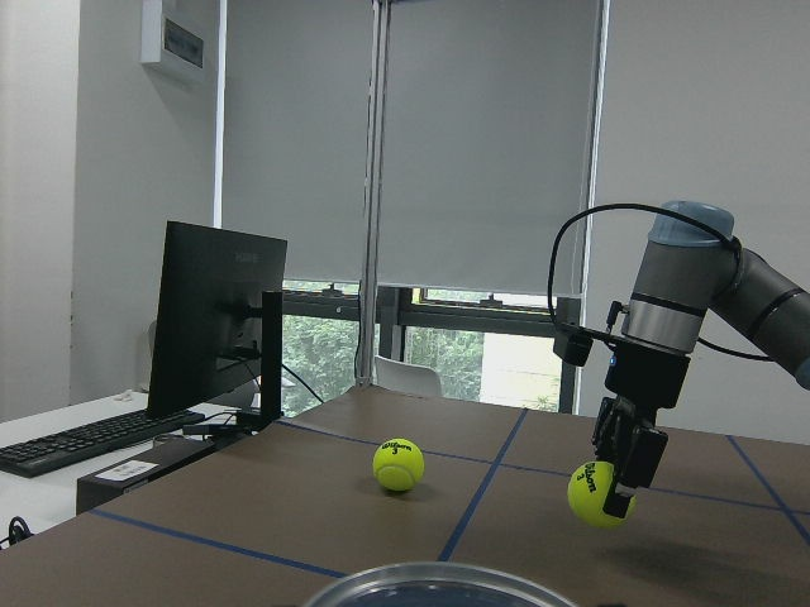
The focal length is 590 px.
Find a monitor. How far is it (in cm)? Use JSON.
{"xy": [218, 271], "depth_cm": 106.8}
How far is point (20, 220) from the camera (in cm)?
216.5
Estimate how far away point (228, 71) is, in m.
2.78
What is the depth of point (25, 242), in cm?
216.6
